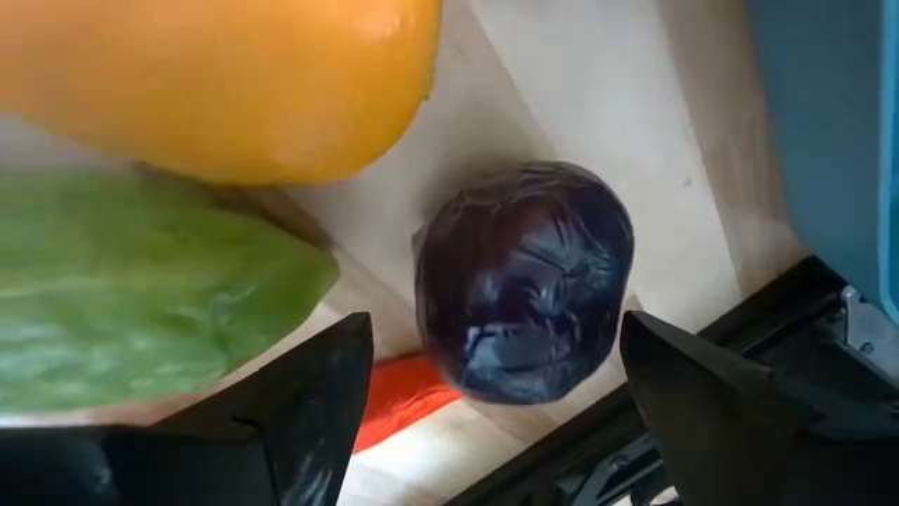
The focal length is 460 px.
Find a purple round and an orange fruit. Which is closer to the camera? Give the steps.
Purple round: at (523, 283), depth: about 10.6 cm
Orange fruit: at (226, 70), depth: about 5.8 cm
Depths: 5.8 < 10.6
Closer to the camera: orange fruit
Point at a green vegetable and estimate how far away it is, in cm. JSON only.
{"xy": [142, 297], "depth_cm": 8.9}
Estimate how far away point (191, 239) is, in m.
0.10
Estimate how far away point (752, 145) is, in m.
0.17
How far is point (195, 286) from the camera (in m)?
0.09
